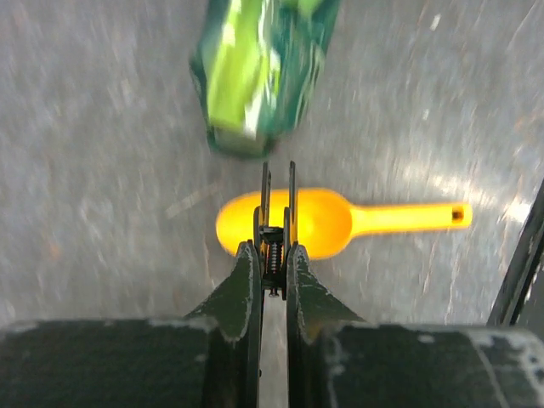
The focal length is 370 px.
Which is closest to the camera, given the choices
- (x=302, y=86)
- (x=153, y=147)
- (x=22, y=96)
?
(x=302, y=86)

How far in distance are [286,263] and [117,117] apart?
358 mm

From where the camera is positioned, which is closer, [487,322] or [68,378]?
[68,378]

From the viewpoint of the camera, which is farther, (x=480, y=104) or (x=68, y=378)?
(x=480, y=104)

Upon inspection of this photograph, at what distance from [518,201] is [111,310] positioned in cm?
42.6

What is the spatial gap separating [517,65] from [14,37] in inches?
22.03

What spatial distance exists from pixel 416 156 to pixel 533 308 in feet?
0.584

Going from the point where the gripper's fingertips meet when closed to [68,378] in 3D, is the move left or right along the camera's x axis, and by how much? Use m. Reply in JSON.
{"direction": "left", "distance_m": 0.019}

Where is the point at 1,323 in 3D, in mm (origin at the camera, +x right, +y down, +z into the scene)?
(-299, 132, 409)

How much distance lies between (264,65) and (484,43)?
28.3cm

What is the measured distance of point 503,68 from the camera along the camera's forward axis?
14.06 inches

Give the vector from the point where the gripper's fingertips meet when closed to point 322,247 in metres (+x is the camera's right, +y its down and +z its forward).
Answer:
(0.044, 0.021, 0.184)

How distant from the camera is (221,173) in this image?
388 millimetres

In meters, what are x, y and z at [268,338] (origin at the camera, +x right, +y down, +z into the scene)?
(-0.001, 0.025, 0.069)

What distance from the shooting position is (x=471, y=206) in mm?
350

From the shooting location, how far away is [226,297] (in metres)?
0.090

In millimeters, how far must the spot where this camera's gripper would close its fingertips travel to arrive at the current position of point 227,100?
91

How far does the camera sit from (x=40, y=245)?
1.347 feet

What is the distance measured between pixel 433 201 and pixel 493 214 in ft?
0.189

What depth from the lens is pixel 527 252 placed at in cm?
34.0

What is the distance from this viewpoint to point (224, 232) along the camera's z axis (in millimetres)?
330

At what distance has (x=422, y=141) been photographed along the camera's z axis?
1.188ft

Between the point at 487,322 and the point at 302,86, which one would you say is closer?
the point at 302,86

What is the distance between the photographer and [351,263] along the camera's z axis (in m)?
0.361

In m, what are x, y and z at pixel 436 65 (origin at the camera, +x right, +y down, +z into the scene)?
(0.167, -0.141, 0.367)

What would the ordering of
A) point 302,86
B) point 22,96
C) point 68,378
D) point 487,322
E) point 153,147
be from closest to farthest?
point 68,378
point 302,86
point 487,322
point 153,147
point 22,96

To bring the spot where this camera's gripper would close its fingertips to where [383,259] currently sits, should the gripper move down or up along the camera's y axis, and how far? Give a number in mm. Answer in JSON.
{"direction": "down", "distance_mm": 36}
